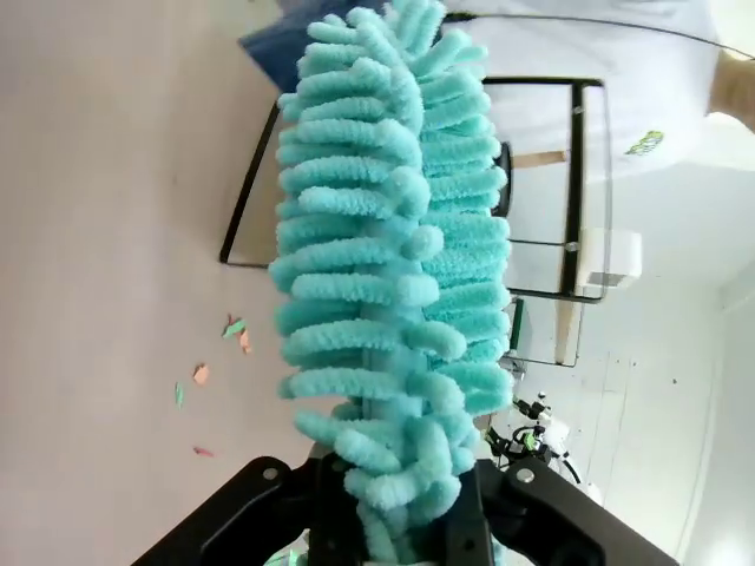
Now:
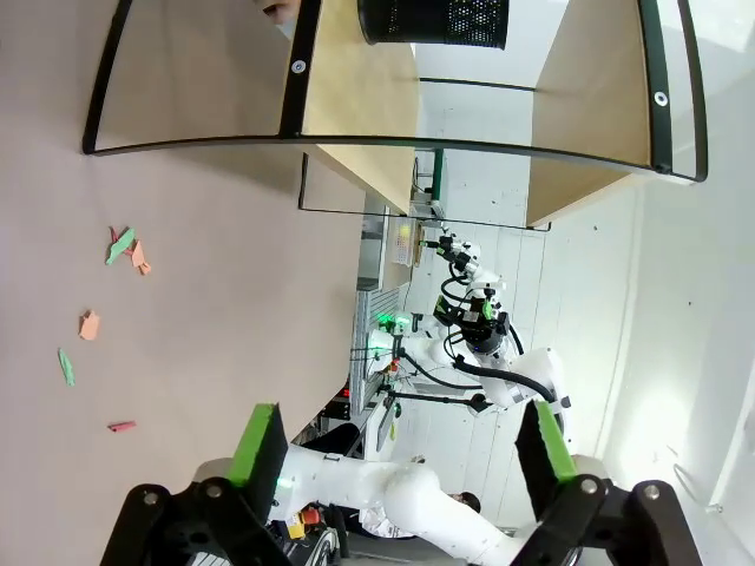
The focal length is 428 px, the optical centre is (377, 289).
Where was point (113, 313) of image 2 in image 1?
[219, 372]
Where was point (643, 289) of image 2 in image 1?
[718, 441]
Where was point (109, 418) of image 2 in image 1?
[197, 442]
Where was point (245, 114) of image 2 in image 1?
hidden
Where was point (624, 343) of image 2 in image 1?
[696, 497]
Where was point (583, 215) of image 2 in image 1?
[663, 368]
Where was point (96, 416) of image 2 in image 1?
[188, 437]
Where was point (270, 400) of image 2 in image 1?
hidden
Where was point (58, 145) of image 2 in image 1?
[205, 253]
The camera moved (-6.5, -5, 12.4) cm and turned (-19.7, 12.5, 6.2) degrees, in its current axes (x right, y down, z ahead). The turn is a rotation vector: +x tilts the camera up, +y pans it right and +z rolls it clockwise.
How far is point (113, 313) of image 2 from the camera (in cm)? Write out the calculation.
Match in image 1: (219, 372)
Lens distortion: too large to triangulate
Depth ≈ 27.7 cm
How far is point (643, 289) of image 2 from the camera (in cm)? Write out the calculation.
Match in image 1: (718, 441)
Lens distortion: too large to triangulate
Depth ≈ 313.3 cm
